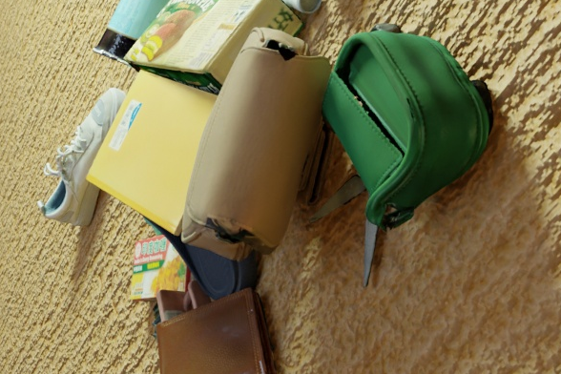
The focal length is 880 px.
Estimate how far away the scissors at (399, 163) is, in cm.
72.7
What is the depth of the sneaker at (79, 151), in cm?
135.0
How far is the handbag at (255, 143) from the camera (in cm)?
75.6
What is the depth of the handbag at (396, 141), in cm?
66.5
